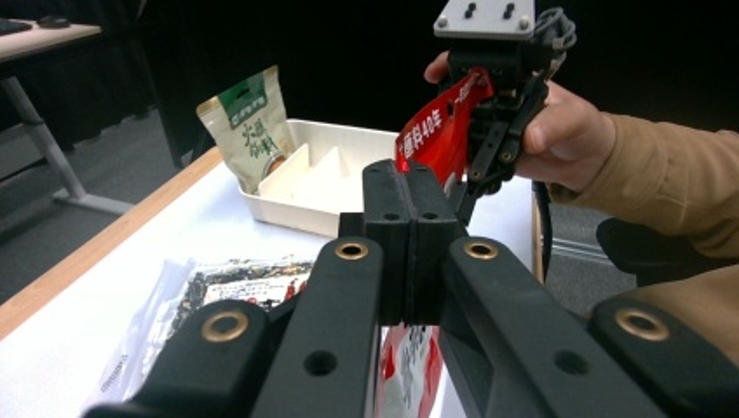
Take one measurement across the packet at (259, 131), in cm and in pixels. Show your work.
Actual size ~ 12.5 cm
Edges: (234, 85), (278, 166)
Size in the image = sqrt((278 - 234)**2 + (166 - 85)**2) = 92 px
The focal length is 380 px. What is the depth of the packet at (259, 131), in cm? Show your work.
Distance = focal length * actual size / size in the image = 380 * 12.5 / 92 = 51.6 cm
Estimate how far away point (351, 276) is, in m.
0.07
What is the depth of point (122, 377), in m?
0.33
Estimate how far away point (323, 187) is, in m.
0.54
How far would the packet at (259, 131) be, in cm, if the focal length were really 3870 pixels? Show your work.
Distance = focal length * actual size / size in the image = 3870 * 12.5 / 92 = 525.8 cm
